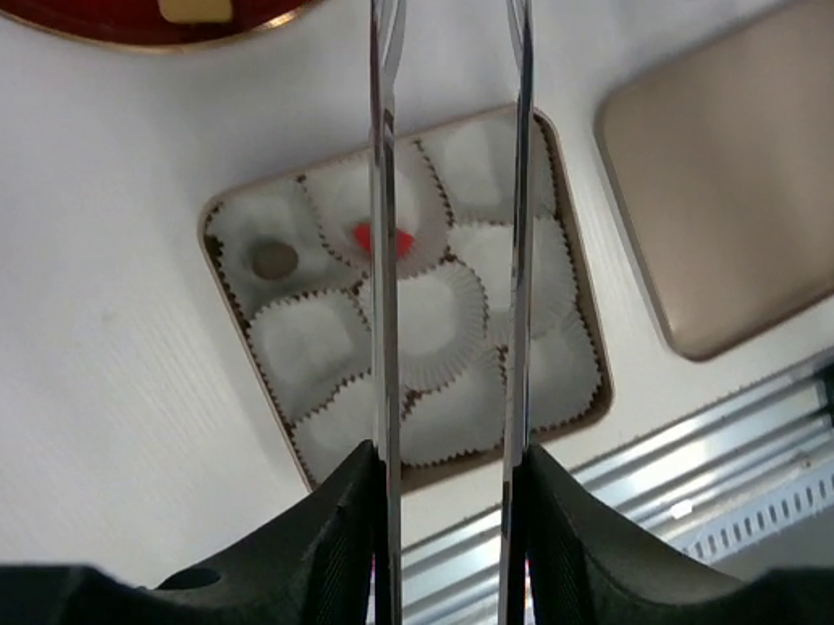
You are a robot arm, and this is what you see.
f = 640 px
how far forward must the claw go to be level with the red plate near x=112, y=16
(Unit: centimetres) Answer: 25.1 centimeters
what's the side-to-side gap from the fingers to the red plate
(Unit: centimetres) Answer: left 16.5 centimeters
